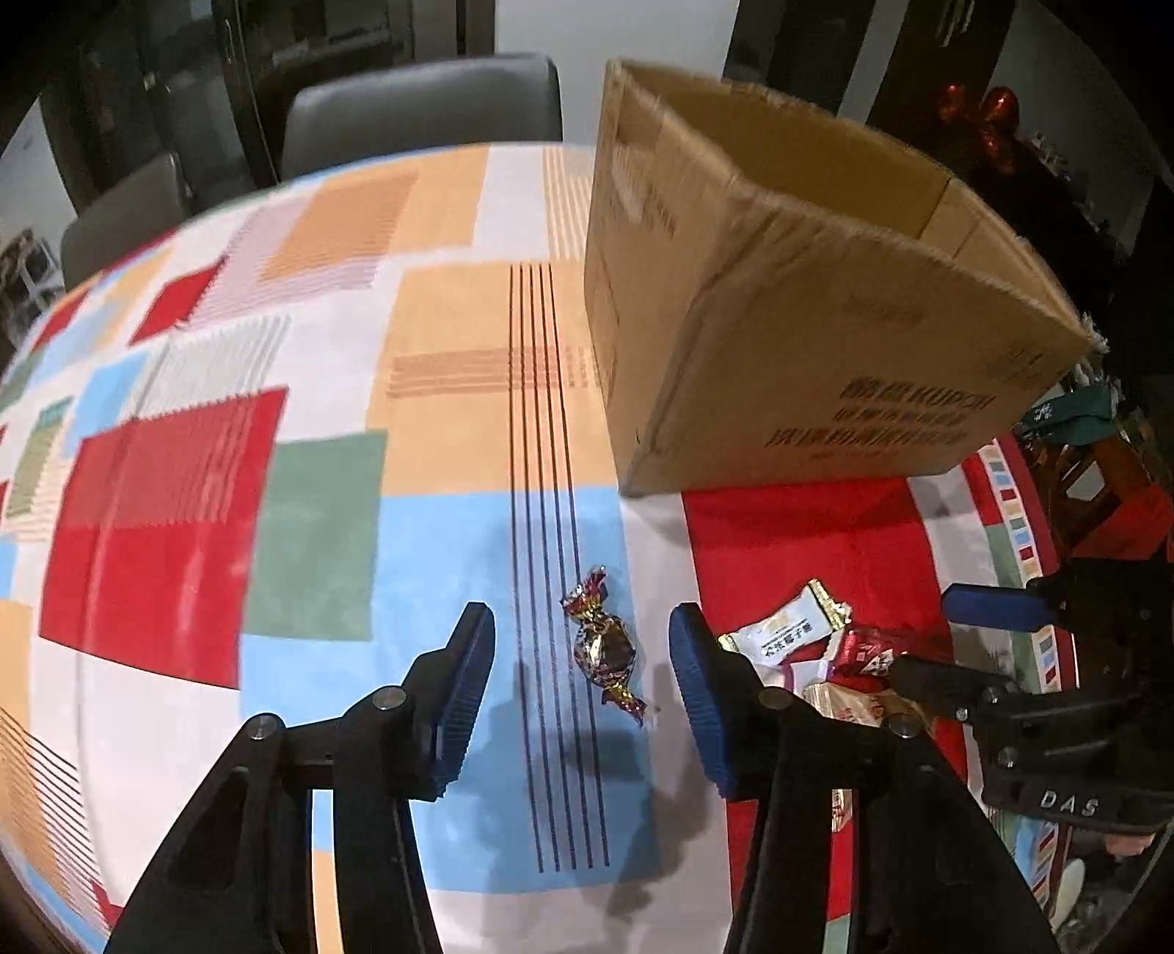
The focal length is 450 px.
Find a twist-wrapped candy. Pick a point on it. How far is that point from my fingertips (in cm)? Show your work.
Where the fingertips would meet: at (580, 616), depth ~ 13.1 cm
Twist-wrapped candy: at (606, 646), depth ~ 16.4 cm
Ahead = object depth - fingertip depth = 16.4 - 13.1 = 3.3 cm
Right of the fingertips ~ 1.0 cm
Down from the fingertips ~ 2.1 cm
Distance = sqrt(ahead**2 + right**2 + down**2) = sqrt(3.3**2 + 1.0**2 + 2.1**2) = 4.0 cm
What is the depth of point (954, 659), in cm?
18.1
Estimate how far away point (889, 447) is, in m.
0.181
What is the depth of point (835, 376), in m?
0.127
